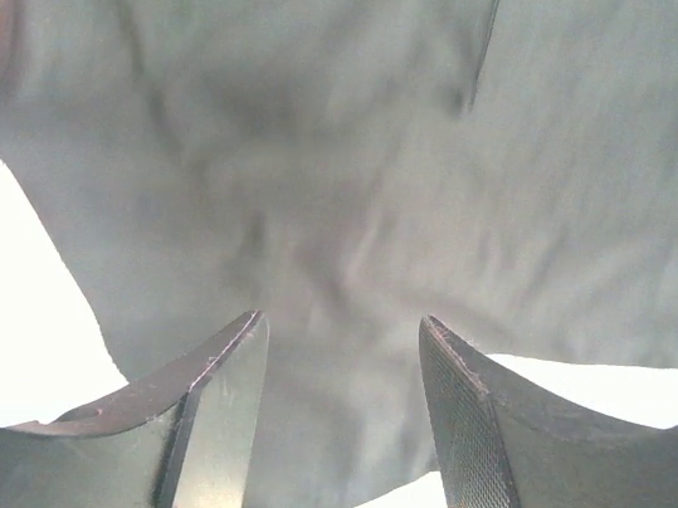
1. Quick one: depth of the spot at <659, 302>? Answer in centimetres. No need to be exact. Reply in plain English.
From the lens, the spot at <659, 302> is about 26 centimetres away.
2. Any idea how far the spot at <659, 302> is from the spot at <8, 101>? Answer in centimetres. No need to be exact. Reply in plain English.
The segment joining the spot at <659, 302> and the spot at <8, 101> has a length of 33 centimetres.
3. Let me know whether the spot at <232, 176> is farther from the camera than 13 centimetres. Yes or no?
yes
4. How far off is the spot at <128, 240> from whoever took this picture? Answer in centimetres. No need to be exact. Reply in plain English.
The camera sees the spot at <128, 240> at a depth of 23 centimetres.
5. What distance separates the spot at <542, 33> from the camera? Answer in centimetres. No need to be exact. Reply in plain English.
In camera coordinates, the spot at <542, 33> has a depth of 22 centimetres.
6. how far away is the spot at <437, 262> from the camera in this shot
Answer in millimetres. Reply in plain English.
The spot at <437, 262> has a depth from the camera of 246 millimetres.
